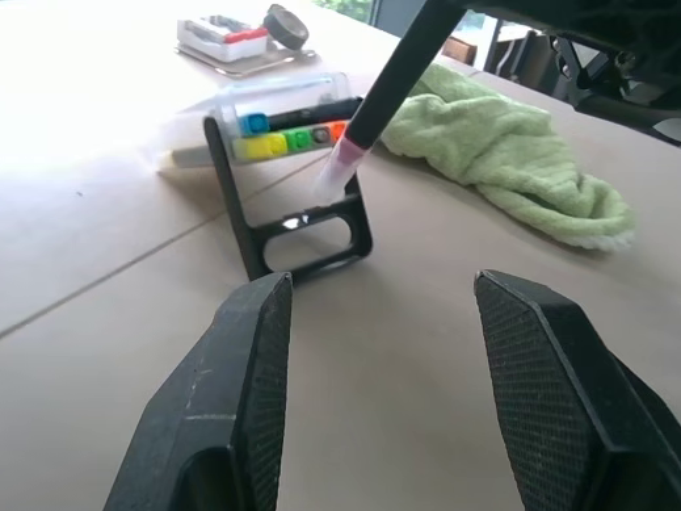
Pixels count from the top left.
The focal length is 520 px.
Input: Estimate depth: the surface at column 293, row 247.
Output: Roughly 30.6 centimetres
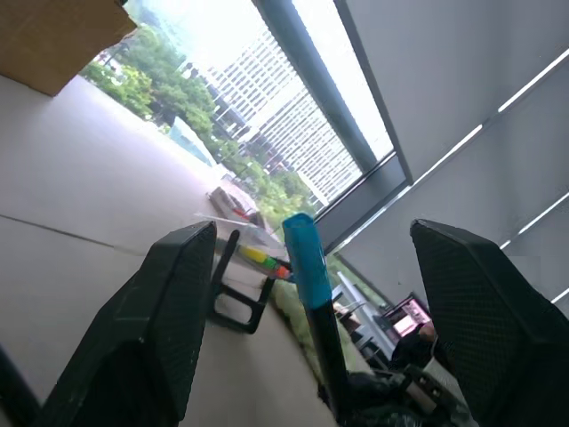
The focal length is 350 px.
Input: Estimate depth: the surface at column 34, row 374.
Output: Roughly 17.7 centimetres
